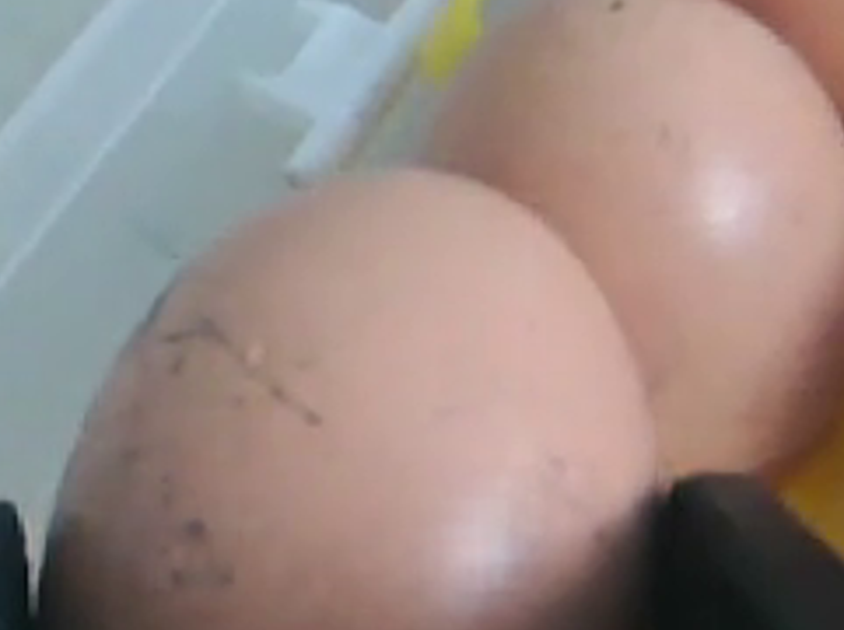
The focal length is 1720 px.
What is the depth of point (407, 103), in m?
0.19
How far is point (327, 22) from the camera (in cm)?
19.4
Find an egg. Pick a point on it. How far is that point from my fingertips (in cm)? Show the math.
Where the fingertips would meet: at (340, 618), depth: about 12.0 cm
Egg: at (348, 568), depth: about 9.9 cm
Forward = object depth - fingertip depth = 9.9 - 12.0 = -2.1 cm
Right of the fingertips: about 0.0 cm
Down from the fingertips: about -0.9 cm
Total distance = sqrt(forward^2 + right^2 + down^2) = sqrt((-2.1)^2 + 0.0^2 + (-0.9)^2) = 2.3 cm
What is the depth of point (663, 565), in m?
0.11
